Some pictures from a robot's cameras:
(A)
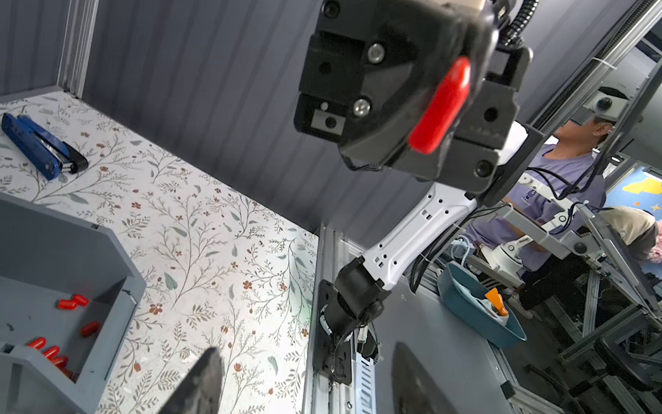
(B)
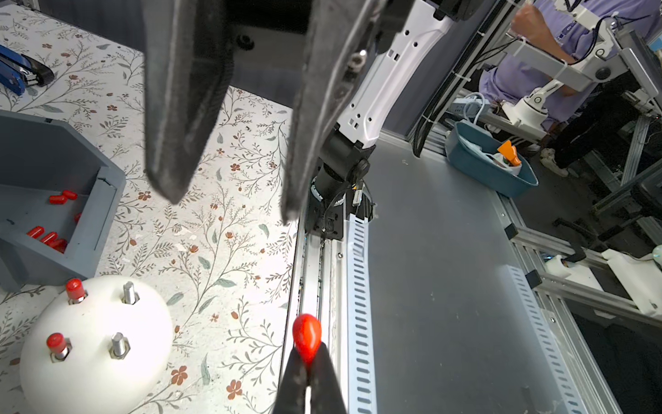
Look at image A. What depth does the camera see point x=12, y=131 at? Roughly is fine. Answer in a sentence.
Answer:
Point x=12, y=131 sits about 47 cm away.
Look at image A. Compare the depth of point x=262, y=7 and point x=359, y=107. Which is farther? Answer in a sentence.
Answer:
Point x=262, y=7 sits farther back.
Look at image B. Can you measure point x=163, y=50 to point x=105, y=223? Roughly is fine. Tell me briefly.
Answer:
Close to 39 cm.
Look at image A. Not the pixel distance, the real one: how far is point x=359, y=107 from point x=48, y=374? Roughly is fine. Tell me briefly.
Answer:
Roughly 32 cm in a straight line.
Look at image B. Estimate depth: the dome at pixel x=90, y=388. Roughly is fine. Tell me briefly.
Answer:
23 cm, roughly.
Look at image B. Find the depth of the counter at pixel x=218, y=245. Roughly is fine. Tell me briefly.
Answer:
Roughly 46 cm.
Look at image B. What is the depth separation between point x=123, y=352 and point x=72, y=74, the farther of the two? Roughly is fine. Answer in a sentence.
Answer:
Point x=72, y=74 sits 30 cm further back.
